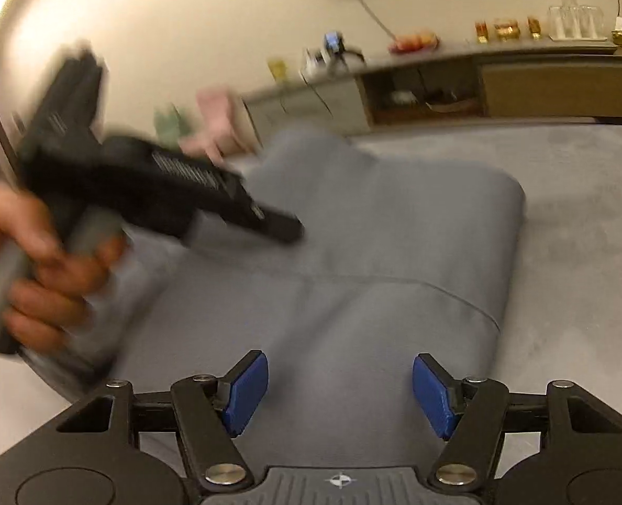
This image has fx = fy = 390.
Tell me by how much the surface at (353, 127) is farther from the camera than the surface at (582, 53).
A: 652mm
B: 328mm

A: 652mm

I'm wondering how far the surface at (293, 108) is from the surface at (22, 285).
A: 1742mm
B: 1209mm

A: 1742mm

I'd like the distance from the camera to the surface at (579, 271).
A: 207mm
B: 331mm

A: 207mm

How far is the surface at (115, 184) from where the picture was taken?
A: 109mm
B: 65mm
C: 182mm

C: 182mm

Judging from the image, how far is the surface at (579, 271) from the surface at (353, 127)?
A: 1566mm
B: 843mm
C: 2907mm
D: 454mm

A: 1566mm

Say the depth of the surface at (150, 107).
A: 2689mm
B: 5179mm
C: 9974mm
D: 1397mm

A: 2689mm

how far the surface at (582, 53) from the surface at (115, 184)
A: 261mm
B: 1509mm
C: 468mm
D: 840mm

B: 1509mm

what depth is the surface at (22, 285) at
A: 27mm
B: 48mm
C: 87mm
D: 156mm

D: 156mm

